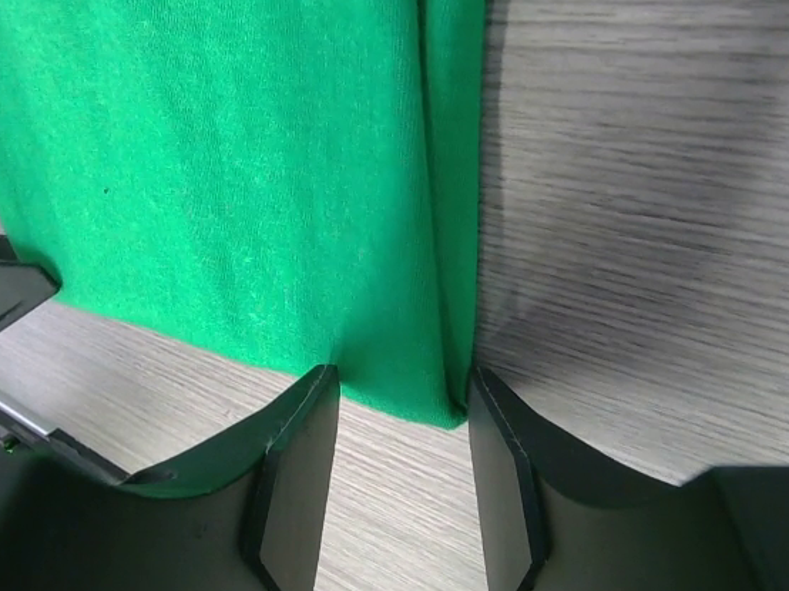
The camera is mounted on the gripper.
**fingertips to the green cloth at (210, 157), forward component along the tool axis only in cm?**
4.0cm.

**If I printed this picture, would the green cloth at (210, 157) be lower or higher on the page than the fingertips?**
Higher.

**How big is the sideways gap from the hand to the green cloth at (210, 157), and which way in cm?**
4.9cm left.

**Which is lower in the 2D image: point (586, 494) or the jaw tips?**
Point (586, 494).

